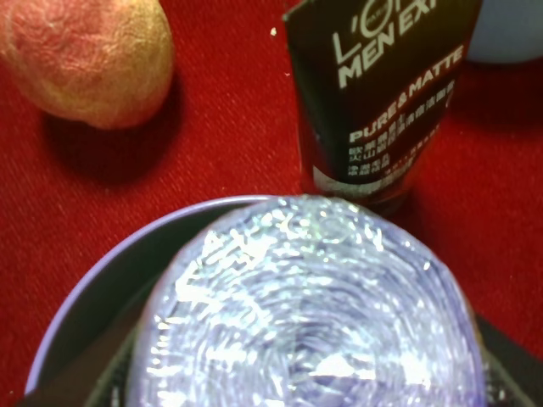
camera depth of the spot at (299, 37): 10.5 centimeters
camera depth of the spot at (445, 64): 15.0 centimeters
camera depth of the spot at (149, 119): 24.1 centimeters
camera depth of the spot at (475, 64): 24.3 centimeters
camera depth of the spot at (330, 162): 16.3 centimeters
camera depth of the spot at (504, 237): 21.5 centimeters
